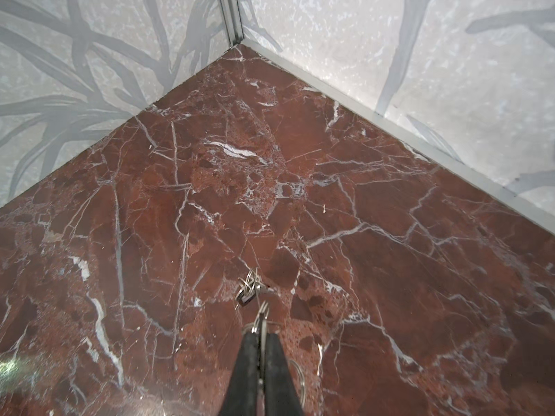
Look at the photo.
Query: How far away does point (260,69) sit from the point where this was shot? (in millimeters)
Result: 475mm
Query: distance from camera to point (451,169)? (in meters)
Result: 0.351m
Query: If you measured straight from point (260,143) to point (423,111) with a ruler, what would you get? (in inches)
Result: 9.7in
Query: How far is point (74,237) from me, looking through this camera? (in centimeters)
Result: 34.1cm
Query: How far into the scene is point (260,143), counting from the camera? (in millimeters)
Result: 390mm
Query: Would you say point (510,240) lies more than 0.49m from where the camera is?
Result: No
